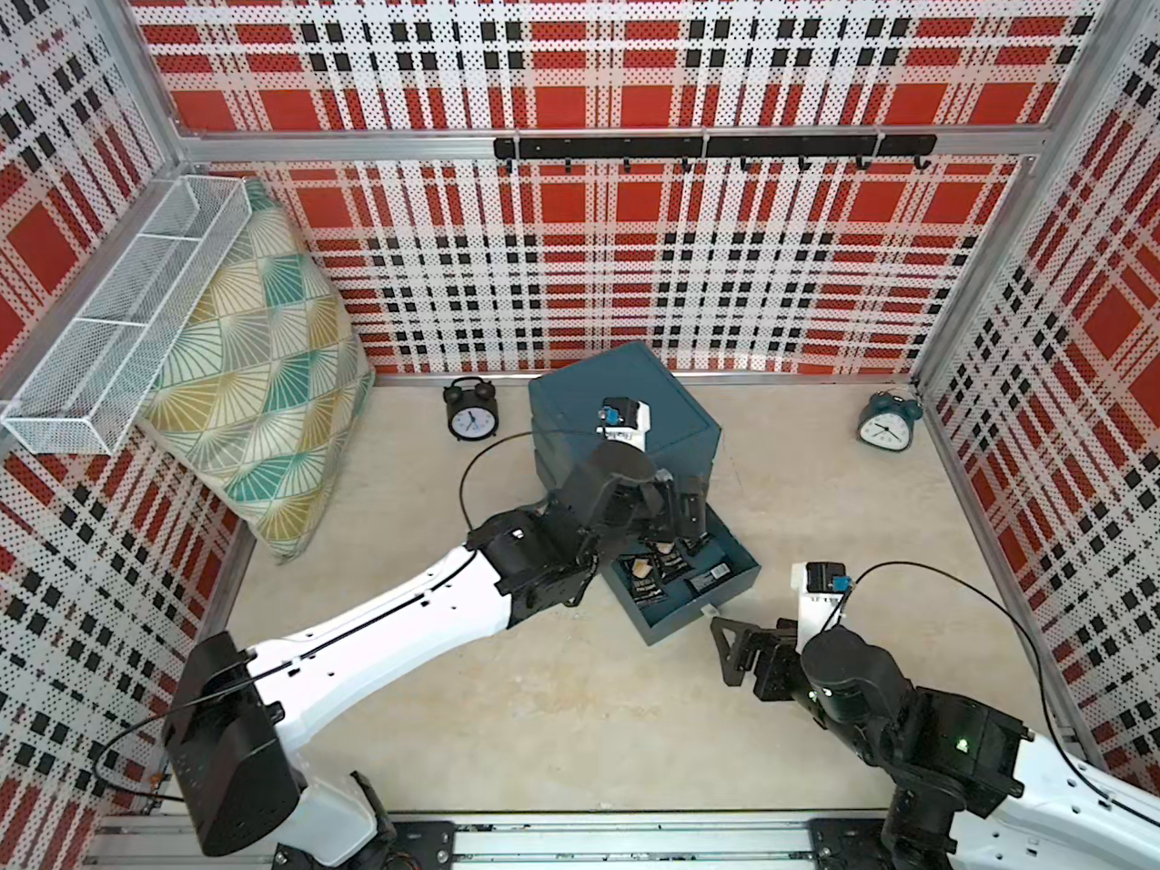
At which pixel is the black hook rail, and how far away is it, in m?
(804, 147), 0.903 m
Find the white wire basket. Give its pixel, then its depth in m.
(95, 380), 0.708 m
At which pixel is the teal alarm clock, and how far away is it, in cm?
(889, 419), 109.2 cm
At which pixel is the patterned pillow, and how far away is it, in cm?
(258, 393), 86.9 cm
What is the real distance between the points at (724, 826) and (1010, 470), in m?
0.70
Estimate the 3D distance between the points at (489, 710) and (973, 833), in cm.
54.2
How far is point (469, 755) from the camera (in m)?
0.83
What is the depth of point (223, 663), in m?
0.43
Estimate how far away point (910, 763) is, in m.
0.54
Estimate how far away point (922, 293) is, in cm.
114.7
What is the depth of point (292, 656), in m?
0.44
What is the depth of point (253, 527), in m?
0.96
